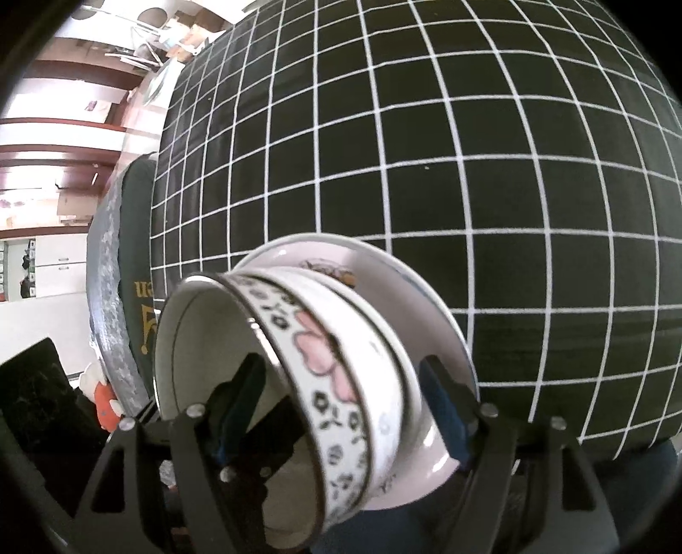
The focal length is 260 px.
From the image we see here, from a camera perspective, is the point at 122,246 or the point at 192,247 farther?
the point at 122,246

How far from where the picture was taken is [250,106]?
21.3cm

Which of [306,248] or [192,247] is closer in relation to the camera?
[306,248]

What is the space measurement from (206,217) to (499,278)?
0.276 meters

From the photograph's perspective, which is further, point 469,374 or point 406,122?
point 406,122

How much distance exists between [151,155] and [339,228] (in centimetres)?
66.5

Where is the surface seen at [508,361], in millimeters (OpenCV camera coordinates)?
(104, 45, 135)

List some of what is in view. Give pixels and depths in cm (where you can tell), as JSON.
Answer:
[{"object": "small printed motif", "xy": [347, 278]}, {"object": "white grid", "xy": [490, 163], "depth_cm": 12.9}]

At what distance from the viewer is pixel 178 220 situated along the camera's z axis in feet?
0.919

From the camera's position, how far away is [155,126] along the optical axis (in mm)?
1201

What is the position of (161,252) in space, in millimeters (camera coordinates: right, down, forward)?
(-258, -54, 306)

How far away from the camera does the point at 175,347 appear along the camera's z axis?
0.411ft

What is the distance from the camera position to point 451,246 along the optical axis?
14.8 cm

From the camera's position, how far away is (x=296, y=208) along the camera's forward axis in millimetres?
195

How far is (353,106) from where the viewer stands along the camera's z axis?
0.165m

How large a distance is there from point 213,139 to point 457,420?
334 mm

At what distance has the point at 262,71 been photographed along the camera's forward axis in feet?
0.668

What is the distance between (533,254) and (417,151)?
99 mm
